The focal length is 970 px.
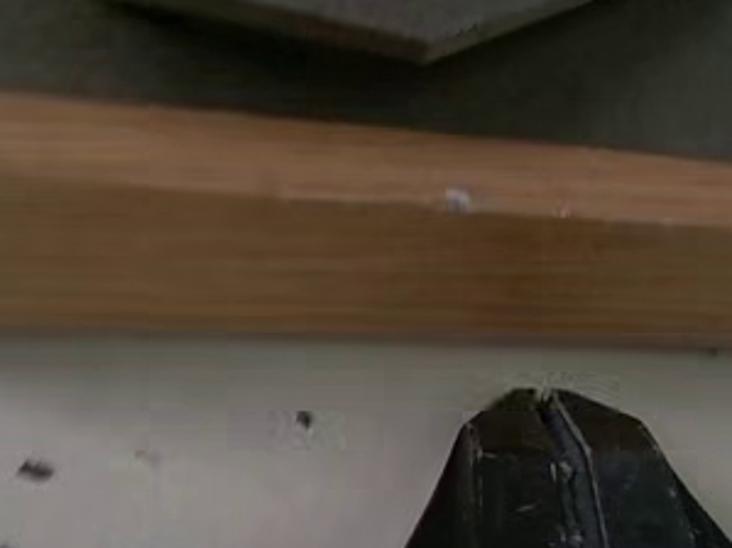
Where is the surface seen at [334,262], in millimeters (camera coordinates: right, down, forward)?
(-3, -1, 92)

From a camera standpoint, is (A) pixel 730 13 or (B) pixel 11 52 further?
(A) pixel 730 13

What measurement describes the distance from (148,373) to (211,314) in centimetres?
1.1

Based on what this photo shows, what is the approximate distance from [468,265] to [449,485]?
0.023 m

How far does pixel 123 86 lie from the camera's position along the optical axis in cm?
9.2

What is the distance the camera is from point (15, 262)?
3.52 inches

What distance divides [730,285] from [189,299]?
2.23 inches

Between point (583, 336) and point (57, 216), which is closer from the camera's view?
point (57, 216)

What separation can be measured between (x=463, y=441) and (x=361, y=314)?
0.76 inches

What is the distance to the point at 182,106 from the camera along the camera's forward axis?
0.091 metres

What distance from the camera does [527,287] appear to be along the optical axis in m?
0.098

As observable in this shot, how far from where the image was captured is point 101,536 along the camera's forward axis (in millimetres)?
90

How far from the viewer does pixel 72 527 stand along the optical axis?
0.090 metres

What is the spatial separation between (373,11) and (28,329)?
0.155 feet

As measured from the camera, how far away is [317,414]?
0.331 ft

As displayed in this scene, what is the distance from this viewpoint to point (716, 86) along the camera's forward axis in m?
0.113

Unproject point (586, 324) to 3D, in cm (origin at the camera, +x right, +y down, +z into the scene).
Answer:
(2.4, 0.6, 10.4)

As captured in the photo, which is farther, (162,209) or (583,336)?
(583,336)

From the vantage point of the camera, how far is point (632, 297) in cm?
10.2

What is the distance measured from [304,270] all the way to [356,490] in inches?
0.90

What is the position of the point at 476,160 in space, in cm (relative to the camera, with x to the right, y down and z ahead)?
(1.1, -1.1, 9.3)
